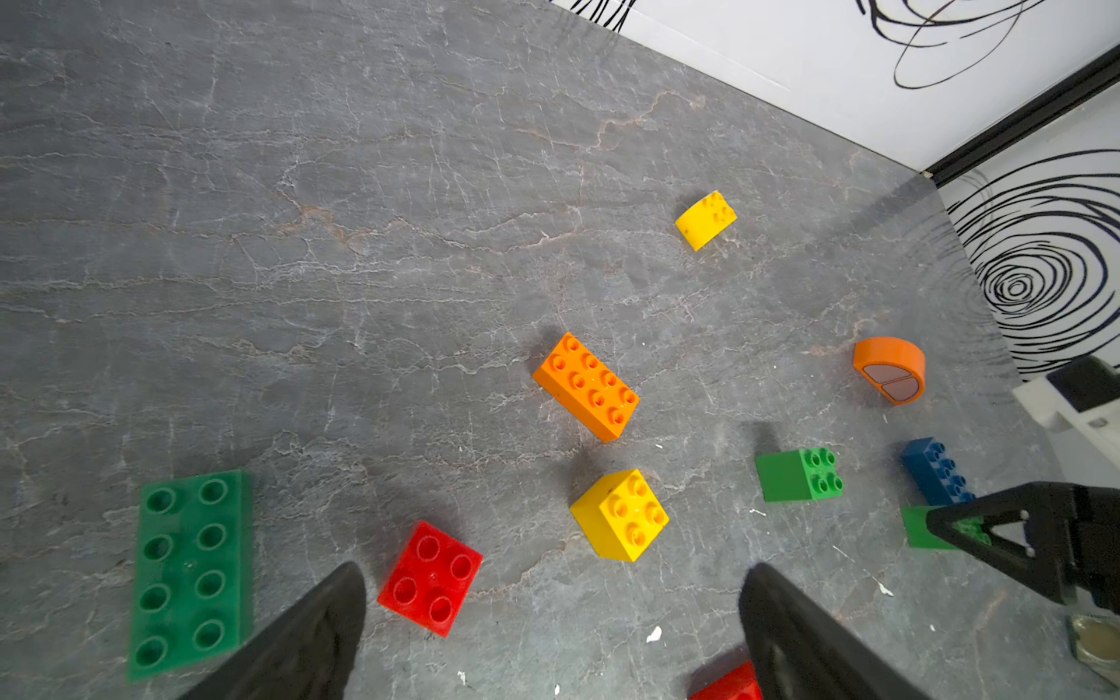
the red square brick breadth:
3.1 centimeters
